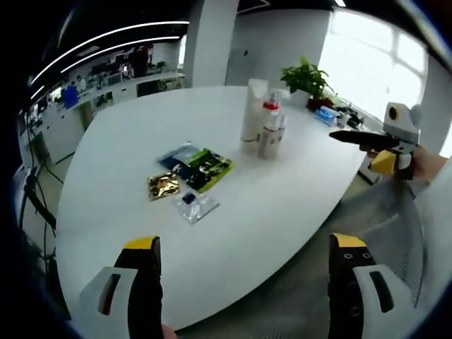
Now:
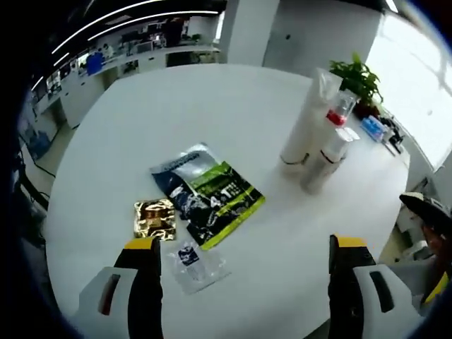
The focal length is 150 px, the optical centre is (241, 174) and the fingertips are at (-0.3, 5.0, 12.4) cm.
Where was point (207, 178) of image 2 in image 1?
[195, 157]
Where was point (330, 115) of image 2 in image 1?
[266, 105]
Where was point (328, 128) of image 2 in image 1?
[266, 113]
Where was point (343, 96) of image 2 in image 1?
[273, 91]
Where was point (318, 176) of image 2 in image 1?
[266, 143]
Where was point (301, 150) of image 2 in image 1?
[253, 131]
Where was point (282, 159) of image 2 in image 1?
[242, 140]
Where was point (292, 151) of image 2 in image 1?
[246, 132]
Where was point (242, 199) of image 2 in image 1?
[220, 165]
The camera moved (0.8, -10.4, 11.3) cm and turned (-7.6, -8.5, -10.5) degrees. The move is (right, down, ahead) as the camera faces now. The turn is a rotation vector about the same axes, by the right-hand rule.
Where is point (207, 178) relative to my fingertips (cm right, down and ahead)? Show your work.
In image 1: (195, 157)
Lens distortion: small
With the camera's turn undone = (195, 157) rotated by (7.6, 8.5, 10.5) degrees = (223, 131)
Shift in y = 131 - 178 = -47 px
Pixels from centre = 131 - 174 = -43 px
Depth = (focal length × move down - pixels from centre × move ahead) / shift = (150 × (-10.4) - (-43) × 11.3) / (-47) = (-1560 - (-485.9)) / (-47) = -1074.1 / (-47) = 22.9 cm
Right of the camera = (x - centre x) × depth / focal length = (207 - 241) × 22.9 / 150 = -5.2 cm
Down from the camera = (y - centre y) × depth / focal length = (178 - 174) × 22.9 / 150 = 0.6 cm
From the fingertips = (right, down, depth) - fingertips = (-5.2, 0.6, 22.9) - (-0.3, 5.0, 12.4) = (-4.9, -4.4, 10.5) cm
Between the fingers? no
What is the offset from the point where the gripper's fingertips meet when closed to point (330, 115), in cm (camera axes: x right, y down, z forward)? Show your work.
In image 1: (266, 105)
Lens distortion: large, but it has little effect on this depth
With the camera's turn undone = (266, 105) rotated by (7.6, 8.5, 10.5) degrees = (308, 84)
Shift in y = 84 - 115 = -31 px
Pixels from centre = 84 - 174 = -90 px
Depth = (focal length × move down - pixels from centre × move ahead) / shift = (150 × (-10.4) - (-90) × 11.3) / (-31) = (-1560 - (-1017)) / (-31) = -543 / (-31) = 17.5 cm
Right of the camera ≈ 12.8 cm
Down from the camera ≈ -8.4 cm
From the fingertips = (right, down, depth) - fingertips = (12.8, -8.4, 17.5) - (-0.3, 5.0, 12.4) = (13.1, -13.4, 5.1) cm
Between the fingers? no
